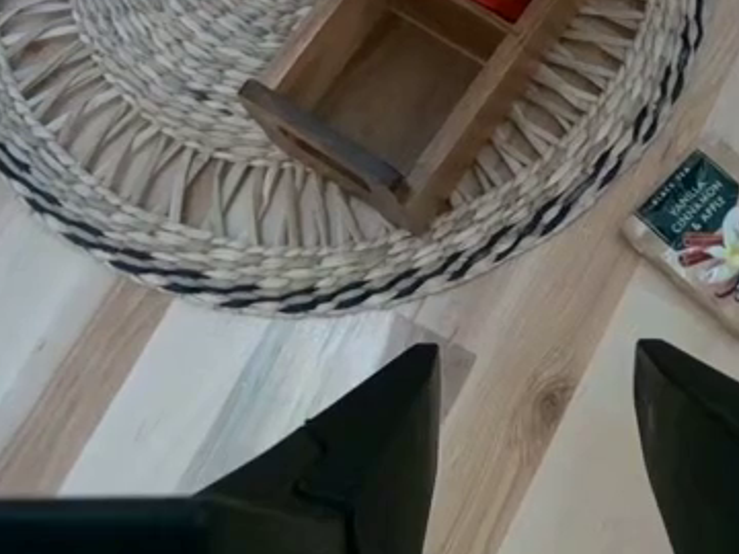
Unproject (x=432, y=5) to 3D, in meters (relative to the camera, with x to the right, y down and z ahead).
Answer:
(0.027, -0.114, 0.275)

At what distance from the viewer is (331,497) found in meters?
0.062

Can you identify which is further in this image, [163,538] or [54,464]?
[54,464]

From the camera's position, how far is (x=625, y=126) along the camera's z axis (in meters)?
0.283

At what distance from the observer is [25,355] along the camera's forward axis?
31.8 centimetres

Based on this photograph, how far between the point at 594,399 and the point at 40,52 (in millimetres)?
304

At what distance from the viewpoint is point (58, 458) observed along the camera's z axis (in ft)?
1.010

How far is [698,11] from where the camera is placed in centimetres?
28.7

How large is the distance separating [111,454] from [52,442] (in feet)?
0.088

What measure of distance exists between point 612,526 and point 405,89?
0.680 feet

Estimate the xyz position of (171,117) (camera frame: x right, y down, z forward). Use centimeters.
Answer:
(-8.9, -7.3, 32.2)

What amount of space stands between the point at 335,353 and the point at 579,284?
4.34 inches

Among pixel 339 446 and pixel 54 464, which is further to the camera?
pixel 54 464

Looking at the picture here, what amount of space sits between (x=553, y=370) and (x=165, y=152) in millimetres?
200

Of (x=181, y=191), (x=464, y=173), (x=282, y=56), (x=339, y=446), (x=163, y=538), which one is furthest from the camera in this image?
(x=181, y=191)

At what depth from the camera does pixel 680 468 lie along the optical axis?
8.2 cm

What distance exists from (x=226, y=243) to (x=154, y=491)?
108mm

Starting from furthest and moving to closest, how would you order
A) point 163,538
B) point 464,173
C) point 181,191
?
point 181,191
point 464,173
point 163,538

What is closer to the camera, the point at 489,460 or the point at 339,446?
the point at 339,446

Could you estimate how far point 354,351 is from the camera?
0.963ft

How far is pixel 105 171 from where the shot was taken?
12.68 inches

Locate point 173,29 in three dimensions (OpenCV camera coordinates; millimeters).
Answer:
(-91, -117, 329)

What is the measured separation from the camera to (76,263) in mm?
321
